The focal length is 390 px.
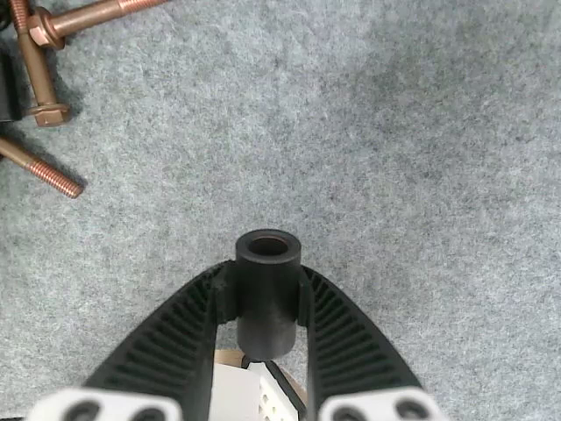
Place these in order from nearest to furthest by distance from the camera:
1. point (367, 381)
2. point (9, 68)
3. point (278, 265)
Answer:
point (367, 381) → point (278, 265) → point (9, 68)

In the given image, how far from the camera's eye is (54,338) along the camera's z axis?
258mm

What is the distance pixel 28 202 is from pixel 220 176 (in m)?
0.113

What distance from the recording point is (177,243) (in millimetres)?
242

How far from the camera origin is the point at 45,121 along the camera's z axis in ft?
0.672

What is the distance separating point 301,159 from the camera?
0.231m

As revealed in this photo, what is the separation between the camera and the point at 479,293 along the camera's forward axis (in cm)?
25.9

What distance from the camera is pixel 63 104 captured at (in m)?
0.206

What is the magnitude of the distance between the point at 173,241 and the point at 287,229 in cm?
7.0

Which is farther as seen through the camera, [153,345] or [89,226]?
[89,226]

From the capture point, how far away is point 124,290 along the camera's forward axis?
0.250 metres

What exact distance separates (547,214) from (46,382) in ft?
1.128

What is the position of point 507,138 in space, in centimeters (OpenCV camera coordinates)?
(12.7, -4.3, 23.2)

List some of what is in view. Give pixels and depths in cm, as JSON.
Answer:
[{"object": "black sleeve", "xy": [268, 263], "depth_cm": 11.5}]

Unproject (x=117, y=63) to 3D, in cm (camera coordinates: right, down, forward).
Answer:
(-9.2, -7.9, 21.3)

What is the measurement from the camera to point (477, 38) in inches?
8.50

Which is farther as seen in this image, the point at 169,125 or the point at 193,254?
the point at 193,254
